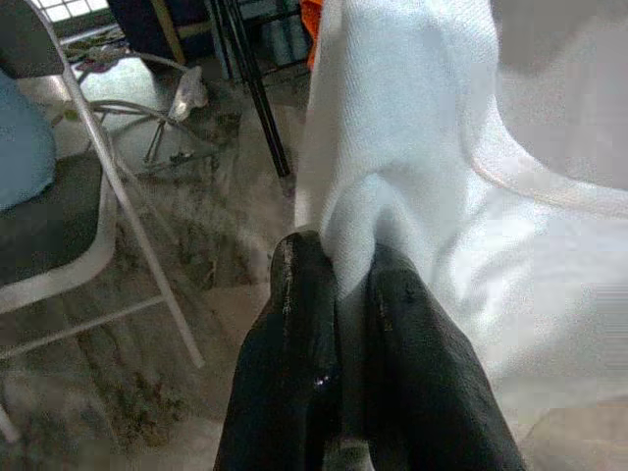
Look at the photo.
When you look at this picture and think about how far things are from the camera, which would you say is nearer, the point at x=215, y=399 or the point at x=339, y=251? Reply in plain English.
Going with the point at x=339, y=251.
what is distance of the point at x=121, y=425 to the camera
Reply in plain English.
32.1 in, roughly.
Is the point at x=91, y=335 less than 20 in away from where the picture was taken?
Nope.
Would you say the point at x=380, y=133 lies more than 5.7 in from where the camera is?
Nope.
Can you tell how far the point at x=223, y=320 is from the camera? Reply in plain English.
Approximately 37.2 in.
What's the distance between the point at x=268, y=115 and the point at x=339, y=251? Reply in plain English.
About 42.2 in, straight-line.
